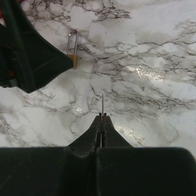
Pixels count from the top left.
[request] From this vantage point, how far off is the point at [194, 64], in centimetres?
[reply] 21.6
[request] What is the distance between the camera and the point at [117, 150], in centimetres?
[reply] 3.4
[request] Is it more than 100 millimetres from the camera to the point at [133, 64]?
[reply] yes
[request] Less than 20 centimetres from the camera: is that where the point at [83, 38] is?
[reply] no
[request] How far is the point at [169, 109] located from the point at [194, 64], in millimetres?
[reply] 73
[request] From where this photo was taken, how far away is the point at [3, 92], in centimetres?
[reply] 41.9
